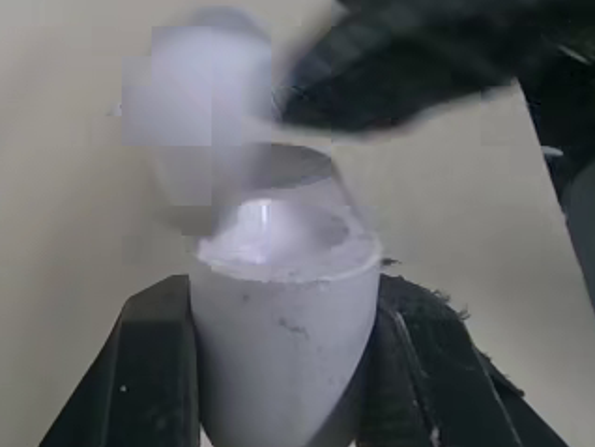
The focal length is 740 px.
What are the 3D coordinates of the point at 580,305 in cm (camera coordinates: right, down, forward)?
(14.1, 4.1, 38.5)

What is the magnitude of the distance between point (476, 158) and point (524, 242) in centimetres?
7.2

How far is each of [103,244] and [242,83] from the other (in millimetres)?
208

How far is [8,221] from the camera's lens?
0.885 feet

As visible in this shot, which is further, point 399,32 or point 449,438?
point 399,32

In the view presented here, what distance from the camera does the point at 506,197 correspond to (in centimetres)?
43.7

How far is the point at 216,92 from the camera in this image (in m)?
0.08

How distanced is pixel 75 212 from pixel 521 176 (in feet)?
0.93

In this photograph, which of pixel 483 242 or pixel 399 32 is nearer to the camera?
pixel 399 32

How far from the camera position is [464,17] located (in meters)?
0.09

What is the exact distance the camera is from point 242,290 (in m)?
0.07

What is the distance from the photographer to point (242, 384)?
0.08 metres

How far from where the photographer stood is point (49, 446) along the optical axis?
63 mm

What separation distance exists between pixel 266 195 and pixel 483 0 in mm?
36

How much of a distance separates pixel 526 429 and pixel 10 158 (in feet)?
0.89

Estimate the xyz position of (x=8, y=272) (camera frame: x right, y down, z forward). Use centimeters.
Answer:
(-10.3, 1.7, 25.2)

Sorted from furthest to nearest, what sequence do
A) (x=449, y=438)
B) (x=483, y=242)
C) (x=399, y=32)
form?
(x=483, y=242) > (x=399, y=32) > (x=449, y=438)

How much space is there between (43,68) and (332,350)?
317 millimetres

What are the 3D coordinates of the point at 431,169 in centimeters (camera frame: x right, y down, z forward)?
(7.5, -3.1, 42.9)

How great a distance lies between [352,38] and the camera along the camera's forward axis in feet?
0.30

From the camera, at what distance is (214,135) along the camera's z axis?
0.268 ft

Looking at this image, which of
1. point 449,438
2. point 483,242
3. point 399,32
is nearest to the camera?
point 449,438

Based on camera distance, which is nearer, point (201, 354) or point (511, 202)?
point (201, 354)
